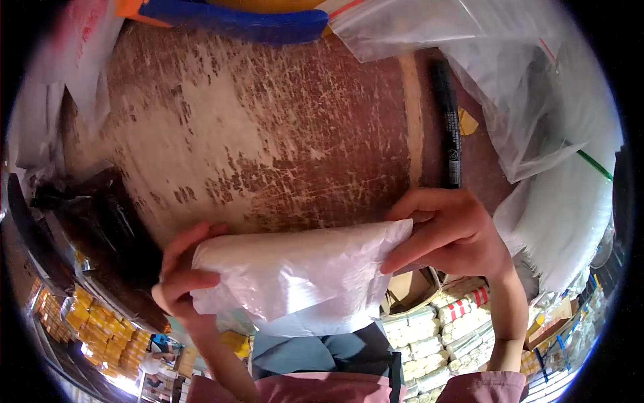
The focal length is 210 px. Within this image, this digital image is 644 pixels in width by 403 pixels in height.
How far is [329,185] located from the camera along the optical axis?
0.573 ft

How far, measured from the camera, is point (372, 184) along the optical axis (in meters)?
0.18

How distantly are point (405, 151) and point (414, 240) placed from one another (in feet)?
0.25

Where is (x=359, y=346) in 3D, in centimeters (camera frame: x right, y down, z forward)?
(11.6, 37.0, 41.4)

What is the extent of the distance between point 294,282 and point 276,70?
15.0 centimetres

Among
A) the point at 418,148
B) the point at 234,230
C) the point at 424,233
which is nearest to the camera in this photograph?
the point at 424,233

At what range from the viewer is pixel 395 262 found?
0.14 meters

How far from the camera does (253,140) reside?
15.1cm

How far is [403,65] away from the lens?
0.12m

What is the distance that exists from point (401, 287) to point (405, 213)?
131.6cm

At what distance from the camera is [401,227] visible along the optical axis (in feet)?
0.47

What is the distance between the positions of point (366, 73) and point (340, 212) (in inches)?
4.76

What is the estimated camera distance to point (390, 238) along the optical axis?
142mm

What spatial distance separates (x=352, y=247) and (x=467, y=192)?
0.341ft

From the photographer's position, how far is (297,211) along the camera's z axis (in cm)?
18.4

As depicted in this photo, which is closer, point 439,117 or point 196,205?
point 439,117

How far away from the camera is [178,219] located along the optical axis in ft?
0.57

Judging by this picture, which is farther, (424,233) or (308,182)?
(308,182)

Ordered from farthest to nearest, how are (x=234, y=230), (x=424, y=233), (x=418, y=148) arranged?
(x=234, y=230)
(x=418, y=148)
(x=424, y=233)

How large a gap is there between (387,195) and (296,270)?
0.11 m

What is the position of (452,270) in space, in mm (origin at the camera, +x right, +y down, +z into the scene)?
(113, 59, 133)

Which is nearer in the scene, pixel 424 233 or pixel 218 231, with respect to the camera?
pixel 424 233

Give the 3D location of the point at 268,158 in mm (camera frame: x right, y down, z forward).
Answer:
(-36, -32, 159)
